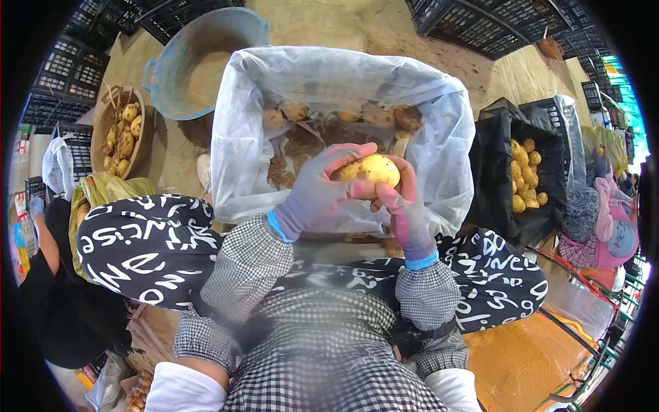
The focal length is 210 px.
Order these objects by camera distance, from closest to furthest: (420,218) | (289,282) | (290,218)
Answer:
(290,218)
(420,218)
(289,282)

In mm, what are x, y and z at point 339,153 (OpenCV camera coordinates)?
(7, -74, 271)

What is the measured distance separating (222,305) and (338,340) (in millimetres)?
173

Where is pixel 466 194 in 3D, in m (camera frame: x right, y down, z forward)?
(0.278, -0.033, 0.380)

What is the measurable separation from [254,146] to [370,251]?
0.350 m

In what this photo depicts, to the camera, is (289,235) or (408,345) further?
(408,345)

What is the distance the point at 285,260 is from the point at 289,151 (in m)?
0.390

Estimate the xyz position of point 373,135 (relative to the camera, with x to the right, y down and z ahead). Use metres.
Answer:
(0.118, -0.222, 0.596)

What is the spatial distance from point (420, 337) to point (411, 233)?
7.56 inches

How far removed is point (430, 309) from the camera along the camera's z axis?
0.288m

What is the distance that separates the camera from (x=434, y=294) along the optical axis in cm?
28.7

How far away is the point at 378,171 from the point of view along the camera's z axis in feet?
0.888

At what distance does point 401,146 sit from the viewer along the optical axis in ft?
1.052

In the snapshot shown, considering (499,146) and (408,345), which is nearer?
(408,345)

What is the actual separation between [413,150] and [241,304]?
1.656ft

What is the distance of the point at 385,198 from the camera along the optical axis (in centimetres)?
27.2

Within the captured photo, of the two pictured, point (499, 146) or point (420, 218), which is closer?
point (420, 218)

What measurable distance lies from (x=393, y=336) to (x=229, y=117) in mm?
498

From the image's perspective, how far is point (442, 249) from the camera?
0.470m

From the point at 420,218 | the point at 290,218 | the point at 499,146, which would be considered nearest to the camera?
the point at 290,218

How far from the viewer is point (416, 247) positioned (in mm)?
300

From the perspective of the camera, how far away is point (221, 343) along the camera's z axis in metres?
0.208

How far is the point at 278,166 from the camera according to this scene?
1.935ft
